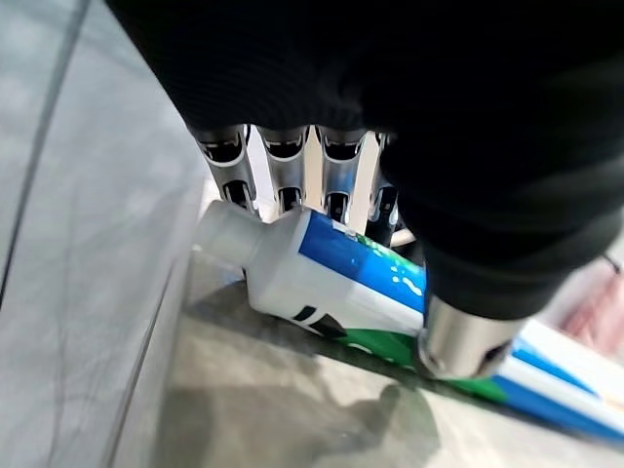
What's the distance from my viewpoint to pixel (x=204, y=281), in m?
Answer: About 0.129 meters from the camera.
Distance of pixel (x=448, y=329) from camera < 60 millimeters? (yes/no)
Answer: no
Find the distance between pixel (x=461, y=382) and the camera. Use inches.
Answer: About 6.0 inches from the camera.
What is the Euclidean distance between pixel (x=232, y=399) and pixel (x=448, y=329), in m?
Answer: The distance is about 0.069 meters.
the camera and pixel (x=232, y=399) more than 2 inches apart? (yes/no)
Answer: yes
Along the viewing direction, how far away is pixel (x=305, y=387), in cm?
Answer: Pixel (x=305, y=387) sits about 11.1 centimeters away.
